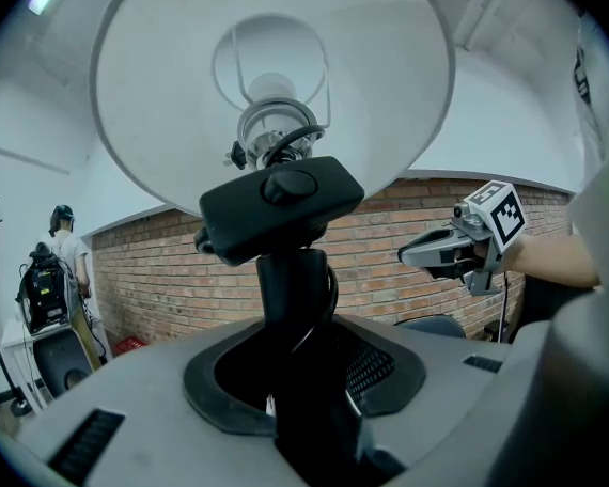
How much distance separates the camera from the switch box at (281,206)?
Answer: About 3.0 inches.
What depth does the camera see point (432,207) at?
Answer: About 26.2 inches.
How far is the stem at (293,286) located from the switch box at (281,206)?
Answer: About 1.7 inches.
